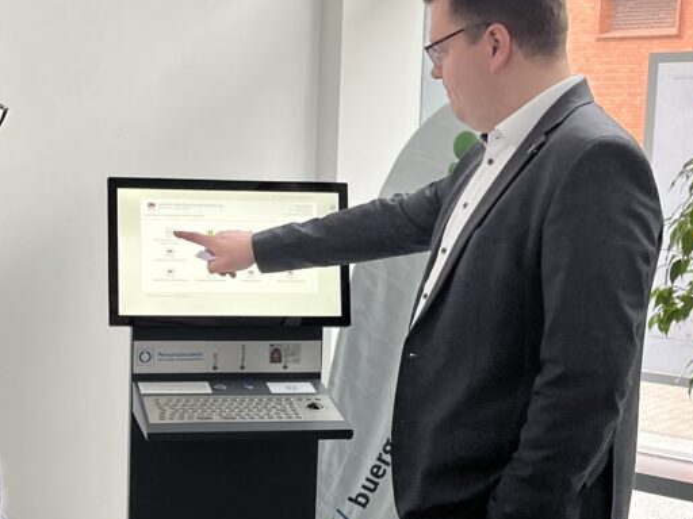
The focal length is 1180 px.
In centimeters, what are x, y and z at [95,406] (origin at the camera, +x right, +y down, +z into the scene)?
(-60, 35, 278)

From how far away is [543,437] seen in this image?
1.84m

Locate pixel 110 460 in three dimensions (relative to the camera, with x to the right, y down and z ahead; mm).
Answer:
(-577, 490, 2829)

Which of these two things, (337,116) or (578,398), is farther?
(337,116)

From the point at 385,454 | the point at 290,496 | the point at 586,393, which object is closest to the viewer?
the point at 586,393

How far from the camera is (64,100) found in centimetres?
263

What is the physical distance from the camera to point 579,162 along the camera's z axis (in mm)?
1897

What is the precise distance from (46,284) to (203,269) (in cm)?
44

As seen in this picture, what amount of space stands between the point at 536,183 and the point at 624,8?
5.29 ft

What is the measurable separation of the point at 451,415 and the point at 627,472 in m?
0.32

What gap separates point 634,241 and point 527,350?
250 millimetres

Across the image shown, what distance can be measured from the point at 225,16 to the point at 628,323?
5.11 ft

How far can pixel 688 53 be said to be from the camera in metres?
3.21

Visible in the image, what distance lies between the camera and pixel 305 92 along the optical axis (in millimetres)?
3284

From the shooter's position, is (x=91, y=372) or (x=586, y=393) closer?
(x=586, y=393)

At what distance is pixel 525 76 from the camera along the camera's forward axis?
2.10 meters

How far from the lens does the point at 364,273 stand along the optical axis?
122 inches

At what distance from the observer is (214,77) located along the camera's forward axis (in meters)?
3.01

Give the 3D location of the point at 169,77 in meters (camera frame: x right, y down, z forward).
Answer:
(-0.43, -0.44, 2.88)

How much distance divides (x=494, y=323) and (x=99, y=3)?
4.24ft

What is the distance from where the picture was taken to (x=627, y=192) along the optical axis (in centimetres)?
188

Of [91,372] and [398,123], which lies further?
[398,123]

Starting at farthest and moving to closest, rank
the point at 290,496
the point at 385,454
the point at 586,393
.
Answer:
1. the point at 385,454
2. the point at 290,496
3. the point at 586,393
